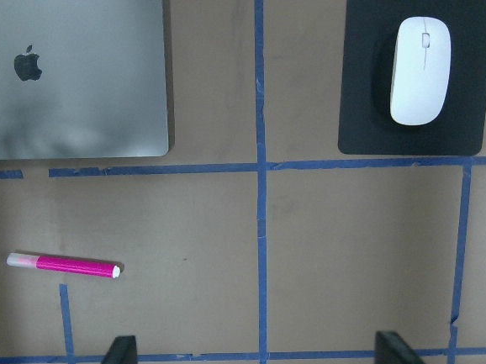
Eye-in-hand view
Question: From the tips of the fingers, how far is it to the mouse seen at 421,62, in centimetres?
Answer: 38.2 cm

